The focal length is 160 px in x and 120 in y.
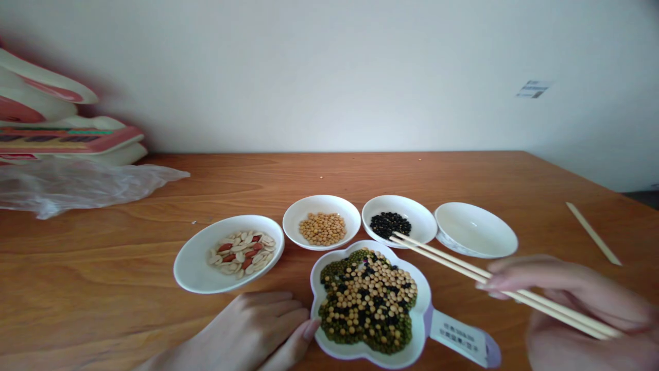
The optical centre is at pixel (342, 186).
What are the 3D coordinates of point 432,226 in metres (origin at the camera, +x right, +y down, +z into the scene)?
(0.143, 0.084, 0.253)

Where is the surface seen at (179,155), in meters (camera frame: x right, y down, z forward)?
(-0.488, -0.124, 0.479)

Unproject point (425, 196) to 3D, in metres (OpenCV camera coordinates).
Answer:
(0.195, 0.033, 0.376)

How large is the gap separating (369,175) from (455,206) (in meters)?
0.206

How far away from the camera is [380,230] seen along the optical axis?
0.284 m

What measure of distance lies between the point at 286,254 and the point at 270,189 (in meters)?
0.186

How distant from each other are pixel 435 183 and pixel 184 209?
21.96 inches

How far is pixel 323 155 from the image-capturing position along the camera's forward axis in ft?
1.691

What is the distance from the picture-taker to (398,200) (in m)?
0.294

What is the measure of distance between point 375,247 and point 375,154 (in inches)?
15.46

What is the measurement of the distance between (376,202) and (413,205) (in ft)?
0.216

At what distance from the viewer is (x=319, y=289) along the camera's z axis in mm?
202

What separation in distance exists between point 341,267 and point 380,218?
127 millimetres

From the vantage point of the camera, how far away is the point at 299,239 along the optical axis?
0.252 m

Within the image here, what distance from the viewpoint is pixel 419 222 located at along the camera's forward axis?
28.2 centimetres

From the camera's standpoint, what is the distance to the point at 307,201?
27.5 centimetres

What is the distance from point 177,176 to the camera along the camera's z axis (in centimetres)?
34.2

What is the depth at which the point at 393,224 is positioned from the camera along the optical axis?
294mm
